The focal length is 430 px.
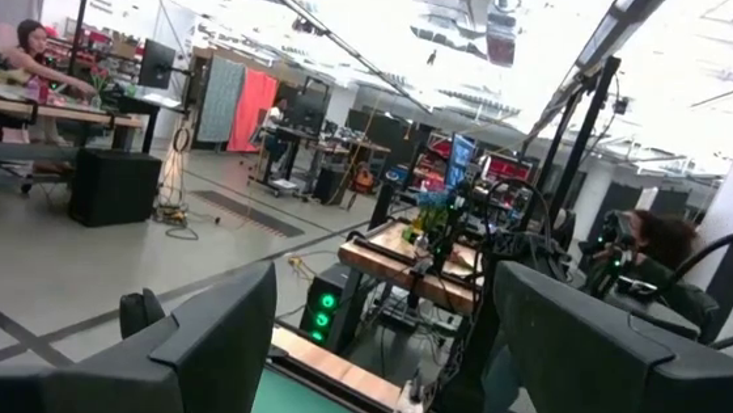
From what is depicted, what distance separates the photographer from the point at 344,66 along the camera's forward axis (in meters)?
5.47

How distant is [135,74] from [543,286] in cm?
457.6

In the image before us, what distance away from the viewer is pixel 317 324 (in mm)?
2329

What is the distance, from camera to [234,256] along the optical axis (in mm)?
3462

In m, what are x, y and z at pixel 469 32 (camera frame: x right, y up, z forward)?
(1.184, 2.015, 4.949)

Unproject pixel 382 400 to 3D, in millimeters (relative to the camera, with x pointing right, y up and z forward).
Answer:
(32, -383, 835)

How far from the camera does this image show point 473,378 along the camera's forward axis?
2.226ft

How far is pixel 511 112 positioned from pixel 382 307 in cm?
329.0

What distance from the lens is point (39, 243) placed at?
8.709 ft

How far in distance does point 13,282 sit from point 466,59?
4712 mm

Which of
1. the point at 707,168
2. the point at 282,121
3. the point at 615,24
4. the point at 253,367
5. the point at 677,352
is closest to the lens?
the point at 677,352

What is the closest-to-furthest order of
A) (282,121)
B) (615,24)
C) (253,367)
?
(253,367) → (615,24) → (282,121)

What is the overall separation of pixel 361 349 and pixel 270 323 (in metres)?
2.46

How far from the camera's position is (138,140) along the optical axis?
3861 millimetres

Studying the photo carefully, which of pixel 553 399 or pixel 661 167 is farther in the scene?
pixel 661 167

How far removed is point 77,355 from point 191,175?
3.78 metres

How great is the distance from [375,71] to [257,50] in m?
1.67

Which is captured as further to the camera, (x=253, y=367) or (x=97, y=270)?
(x=97, y=270)

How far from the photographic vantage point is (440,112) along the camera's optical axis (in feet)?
17.38

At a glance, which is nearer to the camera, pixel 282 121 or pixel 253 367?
pixel 253 367

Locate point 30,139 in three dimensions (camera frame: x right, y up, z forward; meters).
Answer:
(-2.382, 0.474, 2.900)

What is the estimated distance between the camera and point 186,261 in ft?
10.16

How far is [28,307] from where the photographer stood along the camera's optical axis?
2.04 m
